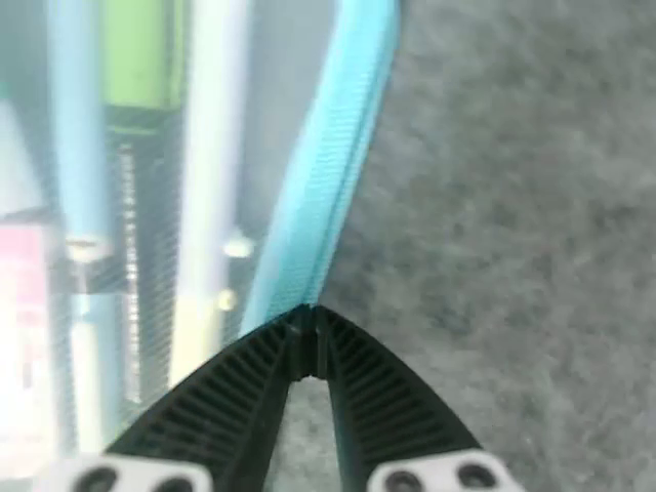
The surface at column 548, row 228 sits 12.1 centimeters from the camera.
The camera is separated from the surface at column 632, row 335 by 12.8 centimeters.
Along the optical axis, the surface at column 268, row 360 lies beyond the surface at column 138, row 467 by 3.3 centimeters.
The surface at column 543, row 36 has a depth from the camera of 11.2 centimeters.
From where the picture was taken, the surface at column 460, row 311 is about 12.5 centimeters away.
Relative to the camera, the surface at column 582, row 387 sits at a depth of 13.1 centimeters.
